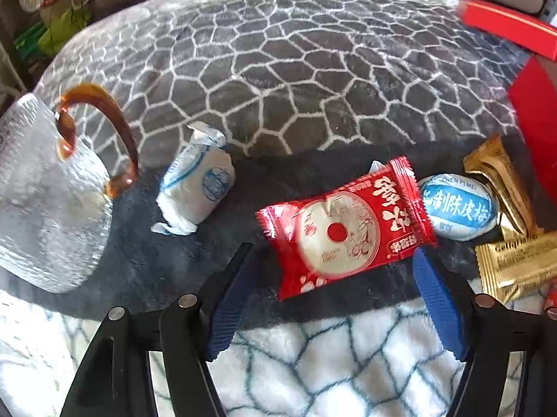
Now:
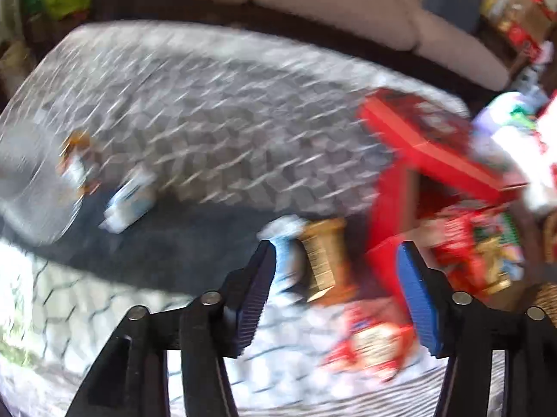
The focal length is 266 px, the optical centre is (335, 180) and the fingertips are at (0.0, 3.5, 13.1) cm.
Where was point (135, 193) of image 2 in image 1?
[202, 162]
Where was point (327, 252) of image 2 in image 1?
[507, 180]
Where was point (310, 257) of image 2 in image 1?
[497, 188]
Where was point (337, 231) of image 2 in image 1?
[505, 155]
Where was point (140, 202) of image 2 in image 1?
[214, 174]
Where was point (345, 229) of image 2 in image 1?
[505, 154]
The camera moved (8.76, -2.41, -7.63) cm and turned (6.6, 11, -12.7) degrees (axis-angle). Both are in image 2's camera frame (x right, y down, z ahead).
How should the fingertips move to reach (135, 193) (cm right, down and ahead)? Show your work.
Match in image 1: (202, 162)
Lens distortion: too large to triangulate
Depth ≈ 18.2 cm
Right of the camera ≈ -17.2 cm
Down from the camera ≈ 1.1 cm
From the fingertips = (right, down, depth) - fingertips = (-17.2, 1.1, 18.2) - (0.0, 3.5, 13.1) = (-17.2, -2.4, 5.1) cm
Would closing now pinch that exact spot? no
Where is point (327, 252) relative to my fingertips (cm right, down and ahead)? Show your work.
Match in image 1: (507, 180)
Lens distortion: too large to triangulate
Depth ≈ 23.6 cm
Right of the camera = (x - centre x) * depth / focal length = (327 - 335) * 23.6 / 266 = -0.7 cm
Down from the camera = (y - centre y) * depth / focal length = (252 - 180) * 23.6 / 266 = 6.4 cm
From the fingertips = (right, down, depth) - fingertips = (-0.7, 6.4, 23.6) - (0.0, 3.5, 13.1) = (-0.7, 2.9, 10.5) cm
Would closing now pinch that exact spot? no
